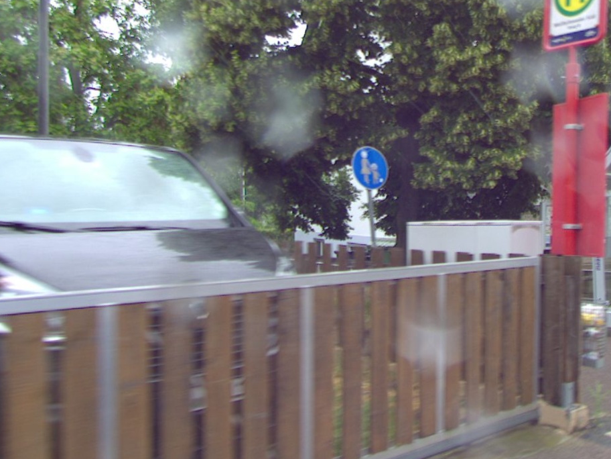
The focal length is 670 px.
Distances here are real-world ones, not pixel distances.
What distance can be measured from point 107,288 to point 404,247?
3.37 metres

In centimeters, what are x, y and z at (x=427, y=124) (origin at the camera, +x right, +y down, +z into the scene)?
(199, -163, 1060)

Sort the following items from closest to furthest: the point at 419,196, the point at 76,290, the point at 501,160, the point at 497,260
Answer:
the point at 76,290
the point at 497,260
the point at 501,160
the point at 419,196

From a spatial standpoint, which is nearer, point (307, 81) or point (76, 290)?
point (76, 290)

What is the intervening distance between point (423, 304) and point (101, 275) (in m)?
3.08

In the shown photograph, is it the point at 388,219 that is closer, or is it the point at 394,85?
the point at 394,85

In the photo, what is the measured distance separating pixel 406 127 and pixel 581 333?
6017 millimetres

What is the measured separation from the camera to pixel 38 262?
2.60m

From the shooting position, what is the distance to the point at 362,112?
37.7 feet

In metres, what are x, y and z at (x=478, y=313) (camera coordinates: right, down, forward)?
(1.29, 0.60, 4.87)

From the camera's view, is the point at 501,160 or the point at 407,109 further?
the point at 407,109

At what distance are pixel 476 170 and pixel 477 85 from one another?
1291 millimetres

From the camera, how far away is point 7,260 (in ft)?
8.97

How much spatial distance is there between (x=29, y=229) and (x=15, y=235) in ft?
0.20

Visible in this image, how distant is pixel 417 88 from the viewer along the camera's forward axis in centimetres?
1062

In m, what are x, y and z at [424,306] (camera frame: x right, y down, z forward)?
(0.95, 0.58, 5.22)

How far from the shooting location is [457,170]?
10040 millimetres

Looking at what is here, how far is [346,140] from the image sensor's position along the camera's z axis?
1146 centimetres

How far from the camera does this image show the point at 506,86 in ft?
32.2

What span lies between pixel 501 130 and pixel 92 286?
8.39 meters

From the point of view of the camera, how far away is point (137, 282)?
2.62 metres

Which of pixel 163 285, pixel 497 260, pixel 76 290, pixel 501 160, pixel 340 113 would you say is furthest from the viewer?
pixel 340 113

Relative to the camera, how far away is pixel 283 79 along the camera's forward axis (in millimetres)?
10201
